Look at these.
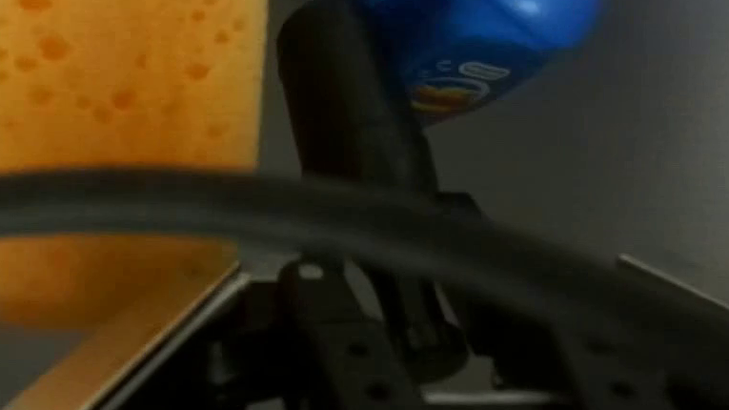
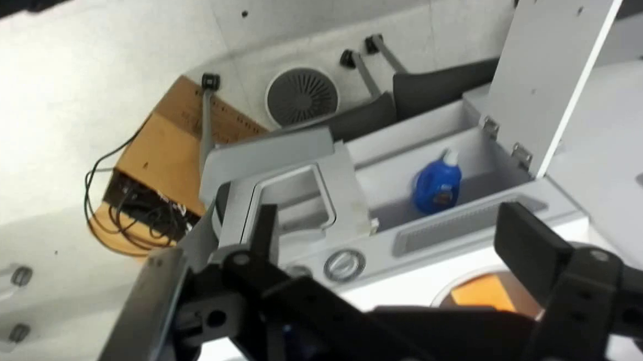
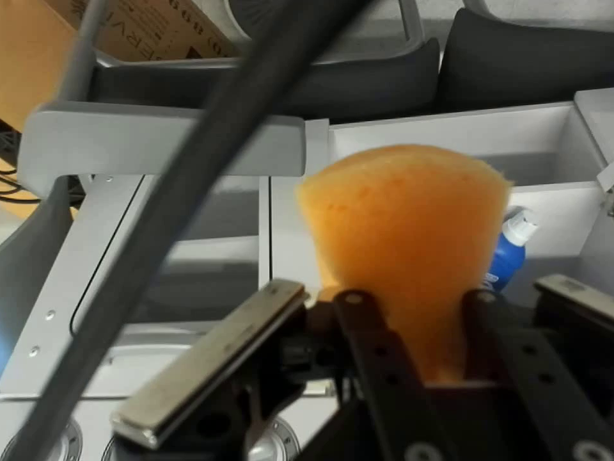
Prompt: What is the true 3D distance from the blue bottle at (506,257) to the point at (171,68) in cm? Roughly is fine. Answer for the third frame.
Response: 41

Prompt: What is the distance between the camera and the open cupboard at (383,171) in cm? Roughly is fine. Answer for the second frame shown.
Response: 72

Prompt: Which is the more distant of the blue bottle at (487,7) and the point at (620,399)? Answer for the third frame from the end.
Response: blue bottle at (487,7)

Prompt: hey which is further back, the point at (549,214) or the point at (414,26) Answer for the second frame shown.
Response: point at (414,26)

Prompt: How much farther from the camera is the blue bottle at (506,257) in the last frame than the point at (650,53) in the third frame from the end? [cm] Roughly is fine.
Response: 20

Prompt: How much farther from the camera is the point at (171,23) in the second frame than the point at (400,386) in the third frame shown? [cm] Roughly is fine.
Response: 107

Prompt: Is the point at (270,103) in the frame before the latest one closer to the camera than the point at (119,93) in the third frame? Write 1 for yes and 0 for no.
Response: 0

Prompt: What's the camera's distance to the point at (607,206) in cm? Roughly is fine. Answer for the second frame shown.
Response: 47

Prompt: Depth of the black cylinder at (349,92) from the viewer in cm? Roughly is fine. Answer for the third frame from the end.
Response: 18

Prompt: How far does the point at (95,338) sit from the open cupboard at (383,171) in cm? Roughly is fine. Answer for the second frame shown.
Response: 174

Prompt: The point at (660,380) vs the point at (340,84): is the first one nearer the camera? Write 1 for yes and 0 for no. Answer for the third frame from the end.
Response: 1

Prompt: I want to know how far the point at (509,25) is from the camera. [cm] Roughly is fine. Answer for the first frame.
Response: 20

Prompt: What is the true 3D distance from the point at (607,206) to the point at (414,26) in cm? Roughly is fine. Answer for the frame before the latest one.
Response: 90

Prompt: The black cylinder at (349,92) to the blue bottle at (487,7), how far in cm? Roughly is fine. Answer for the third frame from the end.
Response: 5

